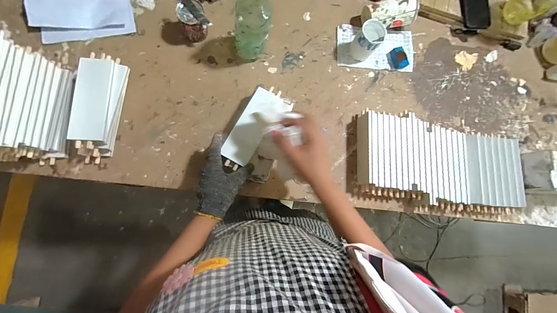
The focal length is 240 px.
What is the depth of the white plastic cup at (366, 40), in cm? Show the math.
Edge pixels: (380, 21), (355, 60)
Physical size ≈ 12.3 cm
Size in the image = √((380 - 355)² + (60 - 21)²) = 46 px
Distance = focal length × physical size / size in the image = 240 × 12.3 / 46 = 64.2 cm
